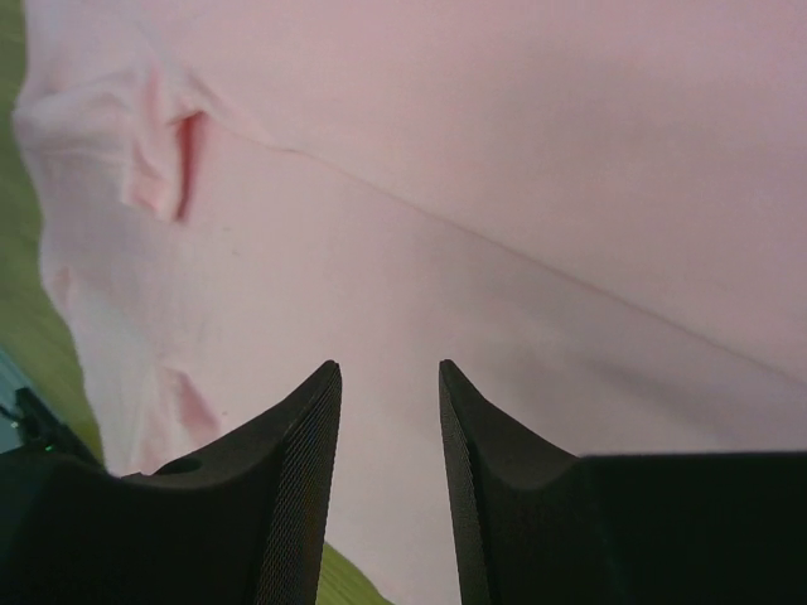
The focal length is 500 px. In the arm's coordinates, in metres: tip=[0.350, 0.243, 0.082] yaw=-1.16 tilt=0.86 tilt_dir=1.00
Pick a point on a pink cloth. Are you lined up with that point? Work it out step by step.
Pink cloth: pixel (545, 194)
Where the gripper would land, going straight down: (475, 330)
Error right in the picture ≈ 0.028 m
Error up in the picture ≈ 0.052 m
Picture right, in the arm's axes = (cos(yaw), sin(yaw)) = (cos(-1.16), sin(-1.16)) = (0.399, -0.917)
Picture up, in the arm's axes = (-sin(yaw), cos(yaw)) = (0.917, 0.399)
Move = error right * picture right + error up * picture up = 0.028 * (0.399, -0.917) + 0.052 * (0.917, 0.399) = (0.059, -0.005) m
Target = tip + move = (0.350, 0.243) + (0.059, -0.005) = (0.409, 0.238) m
Distance to move = sqrt(0.059^2 + (-0.005)^2) = 0.059 m
Lined up (within 0.02 m)? 0.059 >= 0.02, so no
